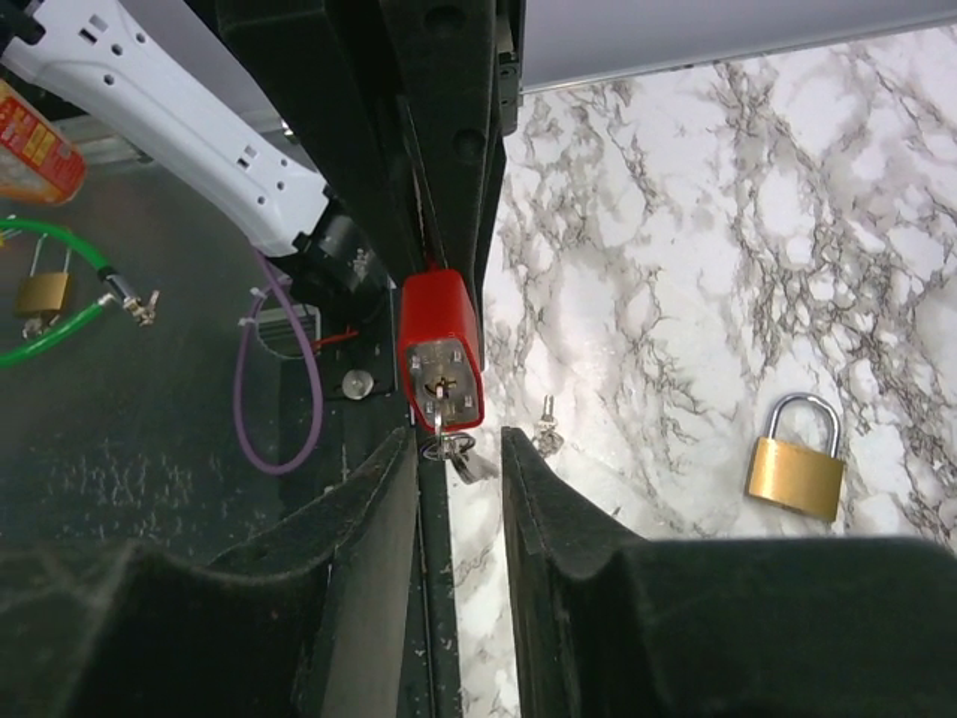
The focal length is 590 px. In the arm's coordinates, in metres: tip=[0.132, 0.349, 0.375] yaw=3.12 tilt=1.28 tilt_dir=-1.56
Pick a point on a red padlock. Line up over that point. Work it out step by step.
Red padlock: pixel (437, 325)
Where the gripper would land: (461, 445)
Error right in the picture ≈ -0.003 m
Error up in the picture ≈ 0.024 m
Picture right, in the arm's axes = (cos(yaw), sin(yaw)) = (cos(3.12), sin(3.12)) = (-1.000, 0.022)
Picture up, in the arm's axes = (-sin(yaw), cos(yaw)) = (-0.022, -1.000)
Move = error right · picture right + error up · picture up = -0.003 · (-1.000, 0.022) + 0.024 · (-0.022, -1.000) = (0.002, -0.024) m
New position = tip + move = (0.132, 0.349) + (0.002, -0.024) = (0.134, 0.325) m
Distance to move = √(0.002² + (-0.024)²) = 0.024 m
Lined up before moving (within 0.02 m)? 0.024 ≥ 0.02, so no
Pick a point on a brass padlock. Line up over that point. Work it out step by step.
Brass padlock: pixel (796, 477)
Where the gripper would land: (461, 445)
Error right in the picture ≈ 0.221 m
Error up in the picture ≈ 0.056 m, ignoring height (the point only appears below the landing spot because of the viewpoint)
Picture right, in the arm's axes = (cos(yaw), sin(yaw)) = (cos(3.12), sin(3.12)) = (-1.000, 0.022)
Picture up, in the arm's axes = (-sin(yaw), cos(yaw)) = (-0.022, -1.000)
Move = error right · picture right + error up · picture up = 0.221 · (-1.000, 0.022) + 0.056 · (-0.022, -1.000) = (-0.222, -0.051) m
New position = tip + move = (0.132, 0.349) + (-0.222, -0.051) = (-0.090, 0.298) m
Distance to move = √((-0.222)² + (-0.051)²) = 0.228 m
Lined up before moving (within 0.02 m)? 0.228 ≥ 0.02, so no
